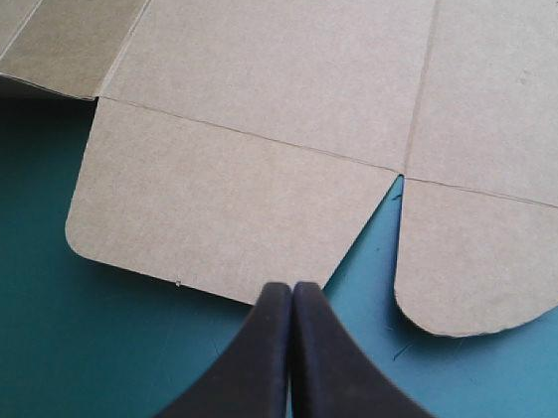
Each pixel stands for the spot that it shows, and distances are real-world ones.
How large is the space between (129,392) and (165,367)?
0.02 metres

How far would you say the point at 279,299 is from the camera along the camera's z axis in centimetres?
10.7

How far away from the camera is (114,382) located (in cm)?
23.5

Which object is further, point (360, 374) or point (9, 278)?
point (9, 278)

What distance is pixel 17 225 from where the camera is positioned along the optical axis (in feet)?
0.91

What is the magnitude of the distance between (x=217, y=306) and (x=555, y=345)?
15.5 centimetres

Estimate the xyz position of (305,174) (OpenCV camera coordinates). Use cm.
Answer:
(1.4, -1.9, 26.3)

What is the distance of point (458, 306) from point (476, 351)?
21 mm

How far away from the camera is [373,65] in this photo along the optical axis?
0.29 metres

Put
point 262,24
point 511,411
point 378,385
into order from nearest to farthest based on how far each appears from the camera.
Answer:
point 378,385
point 511,411
point 262,24

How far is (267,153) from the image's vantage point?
0.27m

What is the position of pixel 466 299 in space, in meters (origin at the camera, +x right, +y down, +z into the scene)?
(0.086, 0.041, 0.227)

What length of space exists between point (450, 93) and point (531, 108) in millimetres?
44

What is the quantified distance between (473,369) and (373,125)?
0.13m

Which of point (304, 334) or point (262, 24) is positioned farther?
point (262, 24)

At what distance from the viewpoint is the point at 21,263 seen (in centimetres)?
26.6

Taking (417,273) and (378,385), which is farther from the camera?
(417,273)

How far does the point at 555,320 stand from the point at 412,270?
6.6 cm

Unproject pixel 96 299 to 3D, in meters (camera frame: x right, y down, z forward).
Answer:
(-0.092, 0.045, 0.253)

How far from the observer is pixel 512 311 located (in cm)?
22.3

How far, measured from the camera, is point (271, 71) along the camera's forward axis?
0.972 feet

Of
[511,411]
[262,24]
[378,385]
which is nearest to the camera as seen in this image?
[378,385]

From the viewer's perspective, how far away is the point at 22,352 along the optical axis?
0.25m
